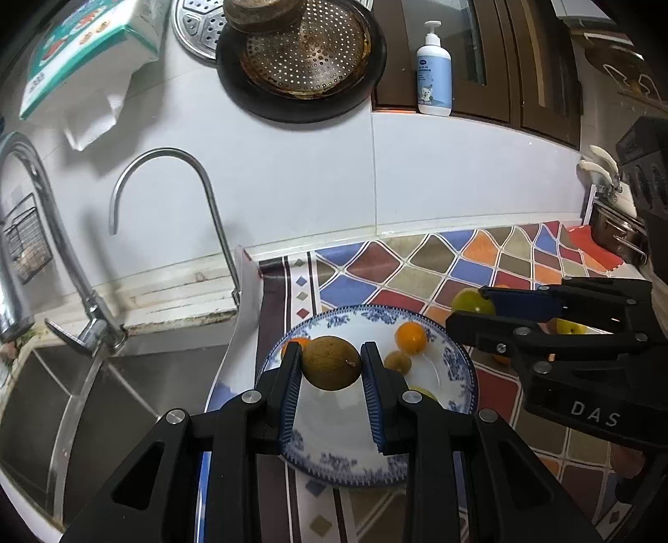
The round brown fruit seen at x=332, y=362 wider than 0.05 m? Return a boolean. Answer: False
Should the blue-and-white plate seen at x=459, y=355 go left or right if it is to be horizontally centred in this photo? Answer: Left.
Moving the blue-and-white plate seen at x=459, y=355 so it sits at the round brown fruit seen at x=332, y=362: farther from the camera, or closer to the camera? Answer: Closer.
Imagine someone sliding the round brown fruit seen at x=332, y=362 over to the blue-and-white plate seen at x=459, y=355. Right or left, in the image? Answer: Right.
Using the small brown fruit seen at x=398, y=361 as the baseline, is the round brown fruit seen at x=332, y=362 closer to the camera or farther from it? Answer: Closer.
